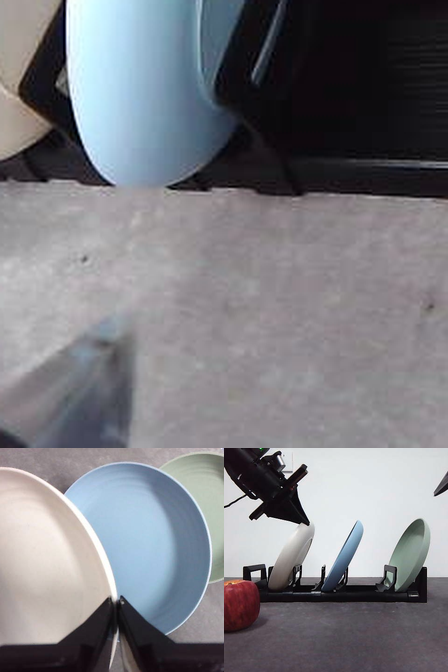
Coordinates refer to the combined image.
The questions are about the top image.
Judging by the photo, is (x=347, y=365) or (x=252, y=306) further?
(x=252, y=306)

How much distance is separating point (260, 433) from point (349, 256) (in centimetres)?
7.7

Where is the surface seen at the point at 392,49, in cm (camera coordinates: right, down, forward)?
(7.7, -8.0, 40.1)

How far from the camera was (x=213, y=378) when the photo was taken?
37.9 centimetres

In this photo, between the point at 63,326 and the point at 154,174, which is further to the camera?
the point at 63,326

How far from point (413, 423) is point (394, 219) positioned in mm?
84

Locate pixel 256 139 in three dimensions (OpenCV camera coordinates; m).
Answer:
(0.014, -0.035, 0.373)

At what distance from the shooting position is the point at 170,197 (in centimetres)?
44.3

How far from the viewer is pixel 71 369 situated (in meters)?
0.111

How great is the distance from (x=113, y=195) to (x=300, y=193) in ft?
0.378

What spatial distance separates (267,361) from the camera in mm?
368

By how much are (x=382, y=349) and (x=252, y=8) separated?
5.62 inches

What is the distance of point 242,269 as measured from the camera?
397mm

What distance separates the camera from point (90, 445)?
0.363 feet

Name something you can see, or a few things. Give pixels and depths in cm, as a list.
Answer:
- rack (415,84): 38.3 cm

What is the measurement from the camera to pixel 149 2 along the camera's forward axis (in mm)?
278

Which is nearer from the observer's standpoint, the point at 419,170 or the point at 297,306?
the point at 419,170

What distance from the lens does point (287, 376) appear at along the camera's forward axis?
0.359 meters
